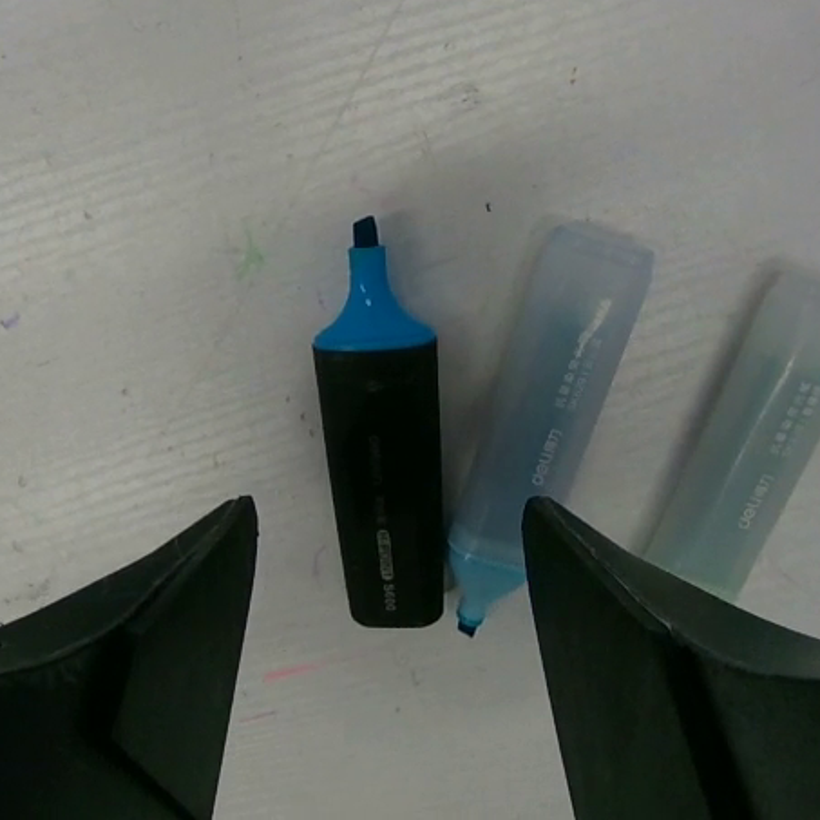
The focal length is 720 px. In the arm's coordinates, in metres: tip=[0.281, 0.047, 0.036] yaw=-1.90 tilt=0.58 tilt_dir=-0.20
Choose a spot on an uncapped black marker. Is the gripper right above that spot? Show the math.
Uncapped black marker: pixel (381, 476)
Where the gripper would land: (392, 463)
Offset right in the picture ≈ -0.003 m
Offset up in the picture ≈ -0.004 m
Picture right, in the arm's axes = (cos(yaw), sin(yaw)) = (cos(-1.90), sin(-1.90)) = (-0.323, -0.946)
Picture up, in the arm's axes = (-sin(yaw), cos(yaw)) = (0.946, -0.323)
Move = offset right * picture right + offset up * picture up = -0.003 * (-0.323, -0.946) + (-0.004) * (0.946, -0.323) = (-0.003, 0.004) m
New position = tip + move = (0.281, 0.047) + (-0.003, 0.004) = (0.278, 0.051) m
Distance to move = sqrt((-0.003)^2 + 0.004^2) = 0.005 m
Lined up (within 0.02 m)? 0.005 < 0.02, so yes
